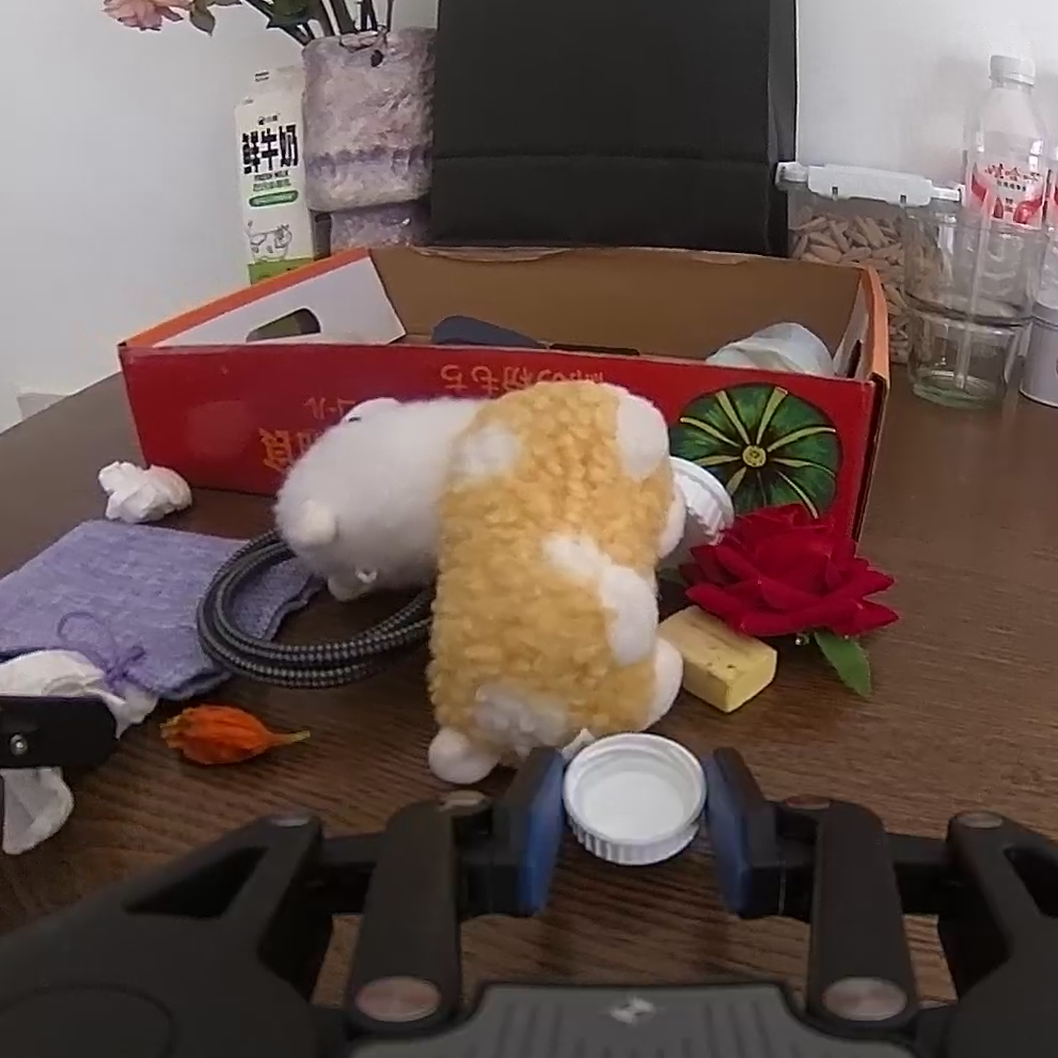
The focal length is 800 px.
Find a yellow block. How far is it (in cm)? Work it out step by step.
Pixel: (729, 667)
Endpoints: (694, 695), (728, 628)
Span in the image = sqrt((728 - 694)^2 + (695 - 628)^2) = 75 px
True span: about 2.1 cm
Depth = focal length * true span / span in the image = 800 * 2.1 / 75 = 22.4 cm
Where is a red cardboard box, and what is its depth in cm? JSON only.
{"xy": [237, 383], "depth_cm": 28.7}
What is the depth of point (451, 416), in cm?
21.7
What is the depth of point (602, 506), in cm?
19.1
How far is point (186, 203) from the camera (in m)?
0.740
